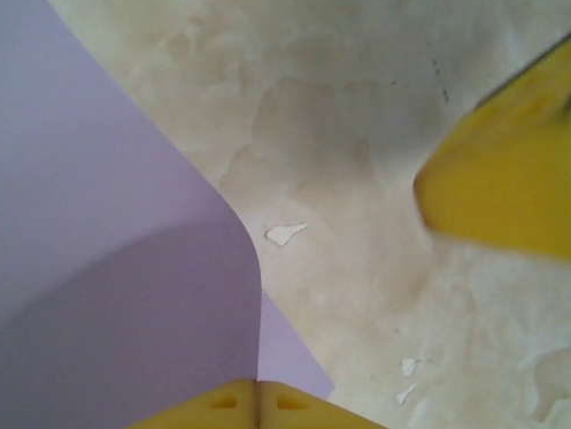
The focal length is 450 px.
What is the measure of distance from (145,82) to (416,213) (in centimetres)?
11.5

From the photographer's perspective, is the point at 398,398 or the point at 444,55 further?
the point at 444,55

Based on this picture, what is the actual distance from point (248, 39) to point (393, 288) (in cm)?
10.4

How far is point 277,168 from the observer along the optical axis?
0.502ft

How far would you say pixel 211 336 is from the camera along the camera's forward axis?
0.13 meters

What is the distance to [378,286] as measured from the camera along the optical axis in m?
0.17

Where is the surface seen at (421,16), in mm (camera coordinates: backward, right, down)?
(-213, 61, -89)

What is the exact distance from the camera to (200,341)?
0.13 m

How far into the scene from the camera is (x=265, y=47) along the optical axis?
160mm

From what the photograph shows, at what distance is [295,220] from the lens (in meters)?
0.15

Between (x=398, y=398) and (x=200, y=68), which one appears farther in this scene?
(x=398, y=398)

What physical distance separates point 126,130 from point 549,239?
107 mm

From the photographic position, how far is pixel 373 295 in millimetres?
167

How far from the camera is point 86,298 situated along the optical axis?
112 mm

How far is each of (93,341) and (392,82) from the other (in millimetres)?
152

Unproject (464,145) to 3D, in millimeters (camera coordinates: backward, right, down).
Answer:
(-109, 42, -16)

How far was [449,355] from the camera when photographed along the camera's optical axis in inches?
7.23

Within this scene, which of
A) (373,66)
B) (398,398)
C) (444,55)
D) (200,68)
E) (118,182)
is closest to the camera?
(118,182)

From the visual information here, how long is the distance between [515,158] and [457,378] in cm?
12.2

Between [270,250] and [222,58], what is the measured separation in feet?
0.21

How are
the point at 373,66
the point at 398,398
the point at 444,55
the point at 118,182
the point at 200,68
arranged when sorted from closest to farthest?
1. the point at 118,182
2. the point at 200,68
3. the point at 398,398
4. the point at 373,66
5. the point at 444,55

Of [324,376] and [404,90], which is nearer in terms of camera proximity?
[324,376]

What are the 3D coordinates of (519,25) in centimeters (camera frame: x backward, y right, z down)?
(-26.2, 12.8, -10.3)
